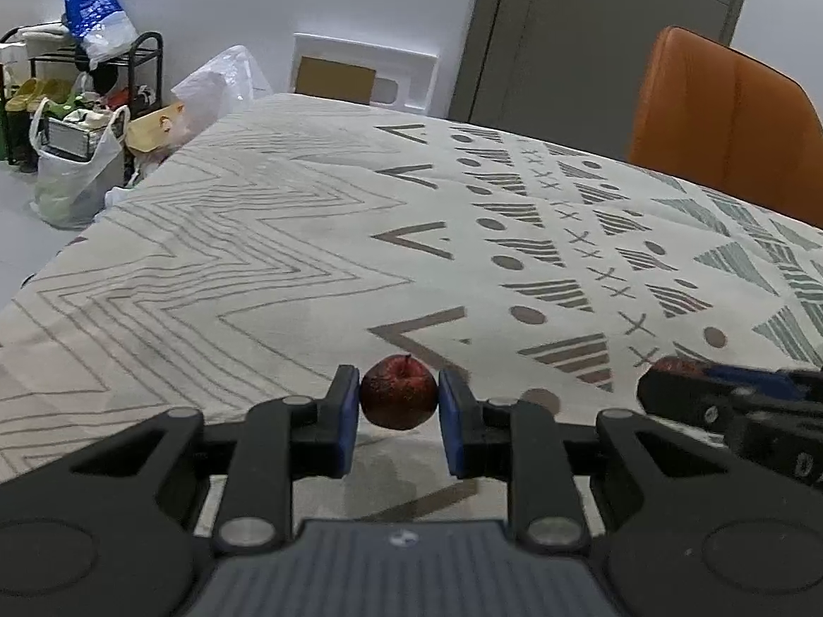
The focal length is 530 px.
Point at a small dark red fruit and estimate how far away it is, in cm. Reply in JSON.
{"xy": [398, 393], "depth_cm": 14.2}
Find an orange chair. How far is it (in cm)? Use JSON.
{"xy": [732, 129], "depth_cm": 72.6}
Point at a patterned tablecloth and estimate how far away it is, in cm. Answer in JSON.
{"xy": [301, 263], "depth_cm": 25.2}
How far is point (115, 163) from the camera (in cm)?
142.9
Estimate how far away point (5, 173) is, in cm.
155.0
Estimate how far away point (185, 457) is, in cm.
8.0
